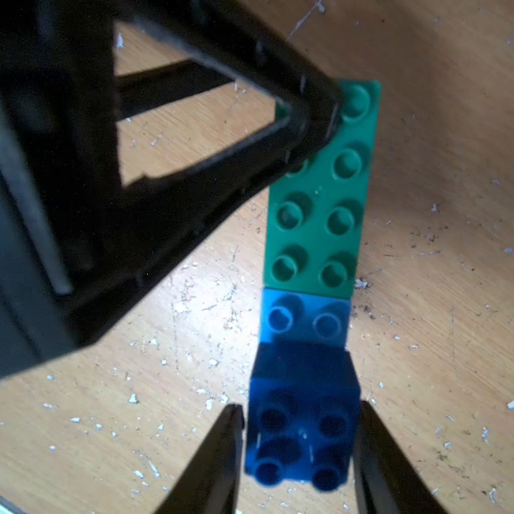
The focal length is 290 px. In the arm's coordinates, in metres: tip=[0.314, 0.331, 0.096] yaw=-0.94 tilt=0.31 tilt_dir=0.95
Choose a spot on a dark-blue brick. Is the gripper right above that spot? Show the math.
Dark-blue brick: pixel (301, 427)
Going straight down, the gripper lands at: (288, 419)
Gap right in the picture ≈ 0.005 m
Gap up in the picture ≈ 0.006 m, ignoring height (the point only appears below the landing spot because of the viewpoint)
Picture right, in the arm's axes = (cos(yaw), sin(yaw)) = (cos(-0.94), sin(-0.94)) = (0.590, -0.808)
Picture up, in the arm's axes = (-sin(yaw), cos(yaw)) = (0.808, 0.590)
Move = gap right × picture right + gap up × picture up = 0.005 × (0.590, -0.808) + 0.006 × (0.808, 0.590) = (0.008, -0.001) m
Goal = tip + move = (0.314, 0.331) + (0.008, -0.001) = (0.322, 0.330) m
Distance to move = √(0.008² + (-0.001)²) = 0.008 m
Lined up (within 0.02 m)? 0.008 < 0.02, so yes
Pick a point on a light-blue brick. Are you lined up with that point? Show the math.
Light-blue brick: pixel (304, 317)
Going straight down, the gripper lands at: (288, 419)
Gap right in the picture ≈ 0.005 m
Gap up in the picture ≈ 0.030 m
Picture right, in the arm's axes = (cos(yaw), sin(yaw)) = (cos(-0.94), sin(-0.94)) = (0.590, -0.808)
Picture up, in the arm's axes = (-sin(yaw), cos(yaw)) = (0.808, 0.590)
Move = gap right × picture right + gap up × picture up = 0.005 × (0.590, -0.808) + 0.030 × (0.808, 0.590) = (0.027, 0.014) m
Goal = tip + move = (0.314, 0.331) + (0.027, 0.014) = (0.341, 0.345) m
Distance to move = √(0.027² + 0.014²) = 0.030 m
Lined up (within 0.02 m)? 0.030 ≥ 0.02, so no
